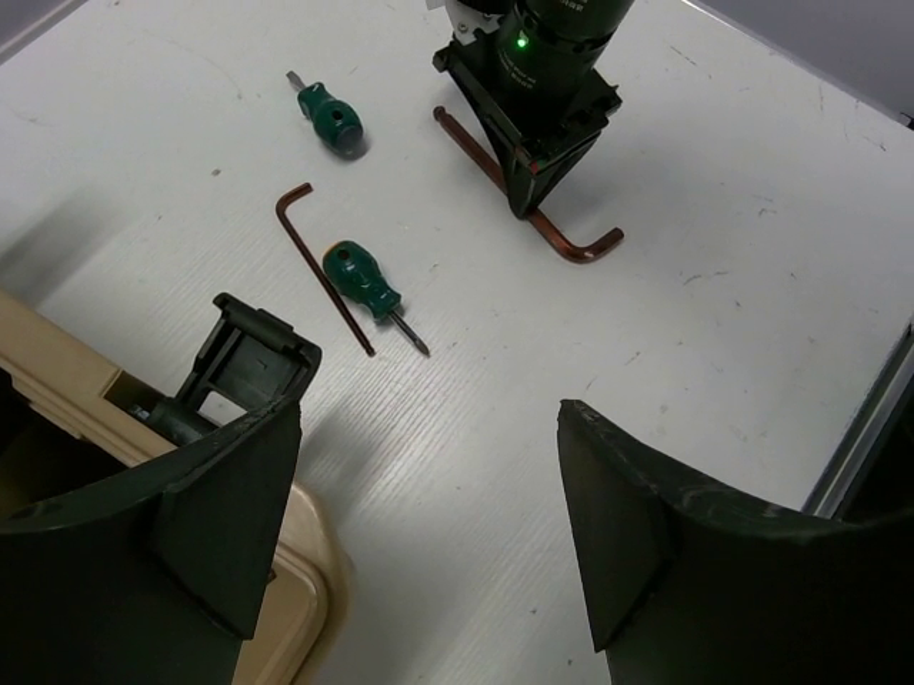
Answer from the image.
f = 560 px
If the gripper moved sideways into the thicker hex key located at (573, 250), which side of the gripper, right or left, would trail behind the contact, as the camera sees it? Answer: Left
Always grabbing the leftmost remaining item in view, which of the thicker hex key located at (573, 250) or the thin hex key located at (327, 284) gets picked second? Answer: The thicker hex key
